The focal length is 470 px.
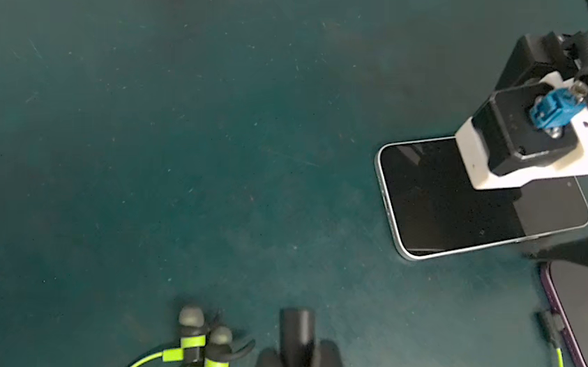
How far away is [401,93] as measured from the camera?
0.335 m

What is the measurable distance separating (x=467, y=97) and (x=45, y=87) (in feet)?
0.944

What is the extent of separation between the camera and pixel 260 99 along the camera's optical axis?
12.07 inches

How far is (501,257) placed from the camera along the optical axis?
1.043ft

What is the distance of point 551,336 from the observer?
0.307 metres

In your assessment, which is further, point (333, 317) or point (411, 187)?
point (411, 187)

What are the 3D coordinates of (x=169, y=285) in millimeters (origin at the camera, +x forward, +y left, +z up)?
(262, 67, -50)

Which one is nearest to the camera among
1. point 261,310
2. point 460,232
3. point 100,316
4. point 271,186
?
point 100,316

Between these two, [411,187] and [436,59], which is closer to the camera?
[411,187]

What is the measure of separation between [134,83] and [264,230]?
4.64 inches

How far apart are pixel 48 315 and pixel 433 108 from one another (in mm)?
268

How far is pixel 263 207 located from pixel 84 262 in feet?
0.332

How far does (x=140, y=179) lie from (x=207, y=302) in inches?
2.98

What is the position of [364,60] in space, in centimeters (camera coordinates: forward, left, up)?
(33.6, -5.1, 8.6)

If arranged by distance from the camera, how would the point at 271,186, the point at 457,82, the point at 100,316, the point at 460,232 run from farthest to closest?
1. the point at 457,82
2. the point at 460,232
3. the point at 271,186
4. the point at 100,316

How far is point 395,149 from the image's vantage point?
31.8 cm

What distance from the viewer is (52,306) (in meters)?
0.246

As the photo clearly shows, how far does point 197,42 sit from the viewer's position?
30.7cm

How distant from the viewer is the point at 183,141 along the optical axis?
0.938ft

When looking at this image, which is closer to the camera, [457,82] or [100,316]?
[100,316]

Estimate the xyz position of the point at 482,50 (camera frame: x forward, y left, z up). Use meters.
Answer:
(0.365, -0.150, 0.101)

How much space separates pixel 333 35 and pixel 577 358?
0.249 metres

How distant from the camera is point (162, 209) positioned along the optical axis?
0.272 meters
